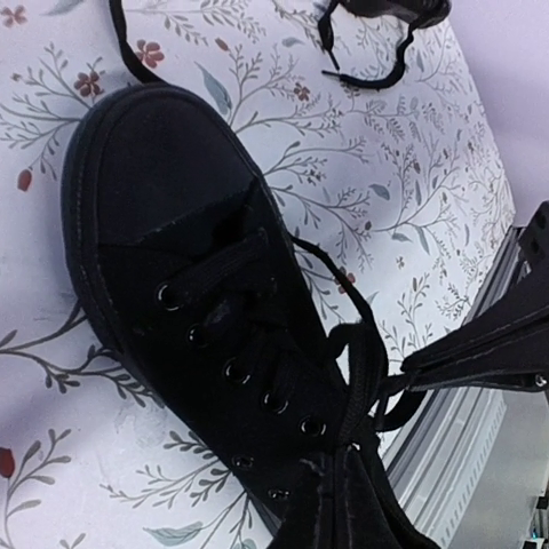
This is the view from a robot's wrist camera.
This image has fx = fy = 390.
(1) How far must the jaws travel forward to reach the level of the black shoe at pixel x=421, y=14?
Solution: 0.360m
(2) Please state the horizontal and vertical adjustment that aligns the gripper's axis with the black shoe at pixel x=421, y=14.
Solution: right: 0.091m, then up: 0.180m
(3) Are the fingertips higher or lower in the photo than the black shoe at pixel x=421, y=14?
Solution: lower
